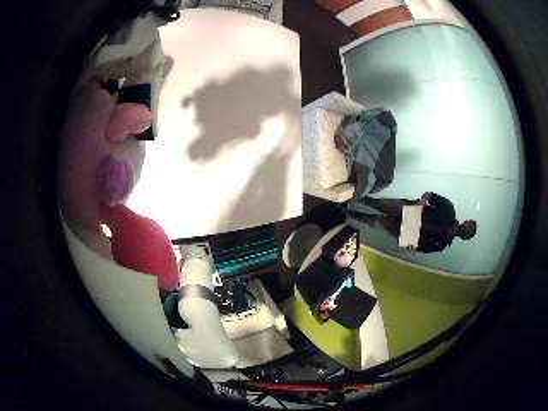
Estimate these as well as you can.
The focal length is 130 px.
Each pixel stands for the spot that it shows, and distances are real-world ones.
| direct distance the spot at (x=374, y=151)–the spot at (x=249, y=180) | 116.4 cm |
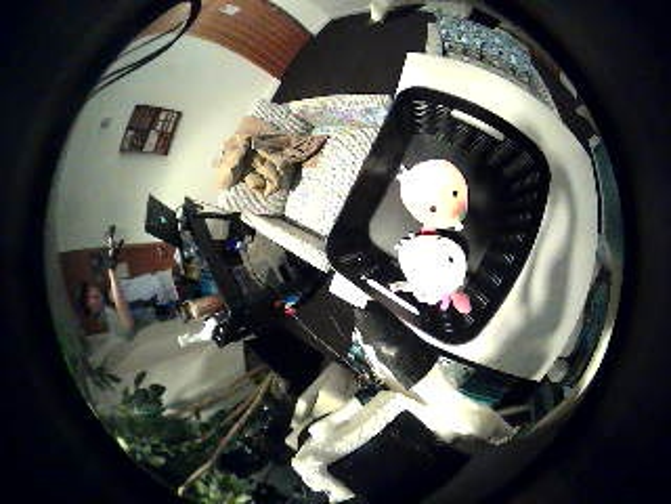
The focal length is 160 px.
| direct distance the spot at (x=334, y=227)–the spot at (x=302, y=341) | 158.0 cm |
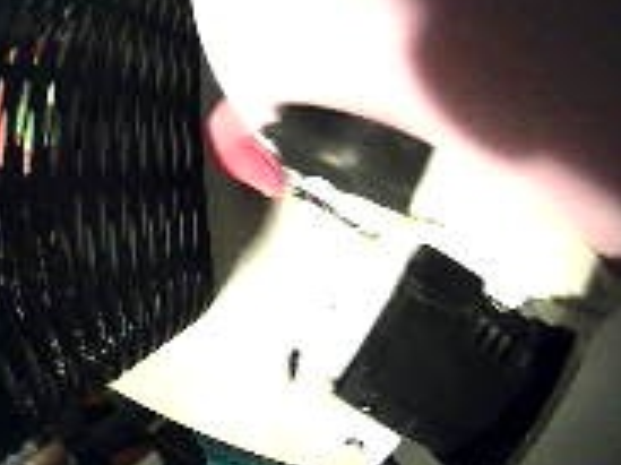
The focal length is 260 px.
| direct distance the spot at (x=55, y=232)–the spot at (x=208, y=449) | 33.2 cm |
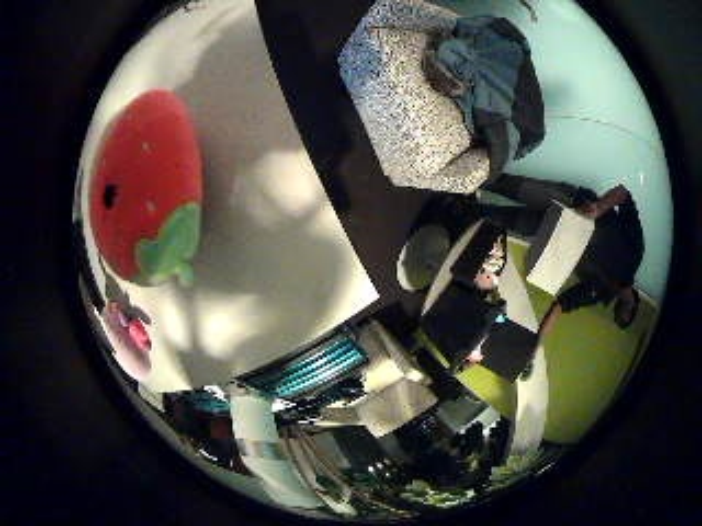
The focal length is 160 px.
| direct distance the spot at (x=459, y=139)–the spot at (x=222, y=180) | 84.4 cm |
